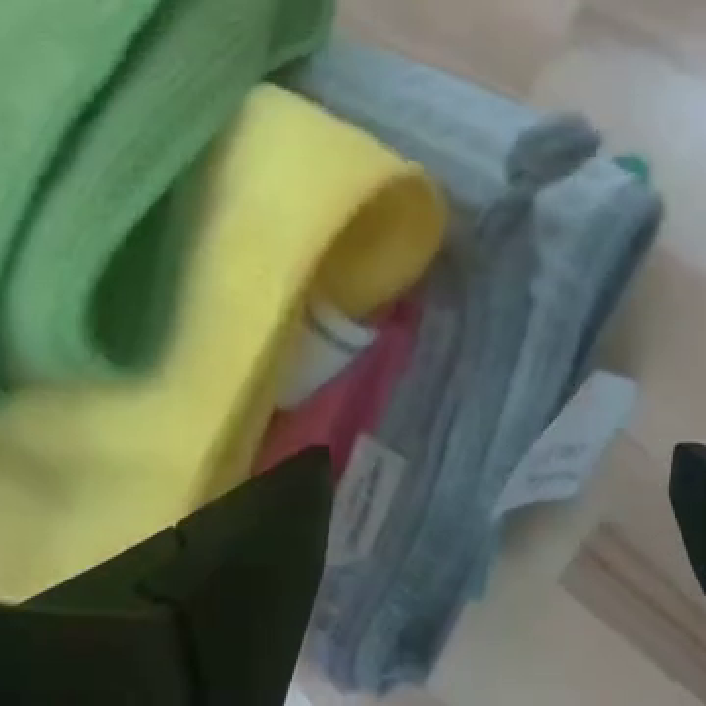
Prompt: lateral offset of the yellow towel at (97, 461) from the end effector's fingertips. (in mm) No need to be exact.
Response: 71 millimetres left.

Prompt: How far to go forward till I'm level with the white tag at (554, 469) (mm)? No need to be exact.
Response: 36 millimetres.

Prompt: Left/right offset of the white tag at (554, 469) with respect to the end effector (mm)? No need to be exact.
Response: 16 millimetres right.

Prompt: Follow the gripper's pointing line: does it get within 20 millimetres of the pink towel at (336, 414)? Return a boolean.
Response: False

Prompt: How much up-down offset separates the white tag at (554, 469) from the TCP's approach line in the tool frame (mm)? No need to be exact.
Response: 23 millimetres down.

